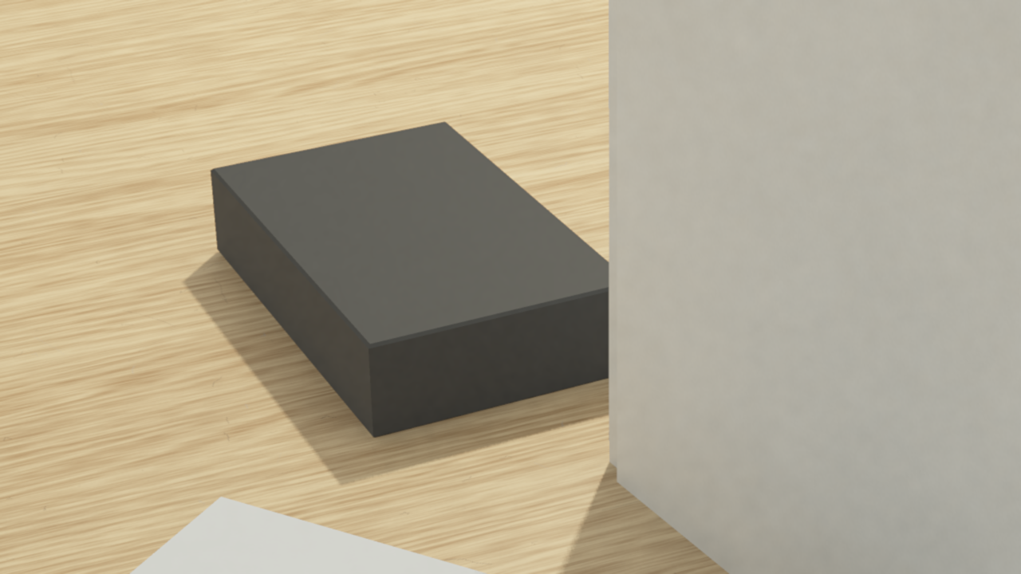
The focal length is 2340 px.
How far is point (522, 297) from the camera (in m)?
0.599
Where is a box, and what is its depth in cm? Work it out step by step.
Pixel: (415, 275)
Endpoints: (266, 308), (586, 243)
Size in the image = sqrt((586 - 266)^2 + (308 - 243)^2) = 327 px
True size: about 9.2 cm
Distance = focal length * true size / size in the image = 2340 * 9.2 / 327 = 65.8 cm
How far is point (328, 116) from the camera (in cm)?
77.7
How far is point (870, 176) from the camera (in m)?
0.449
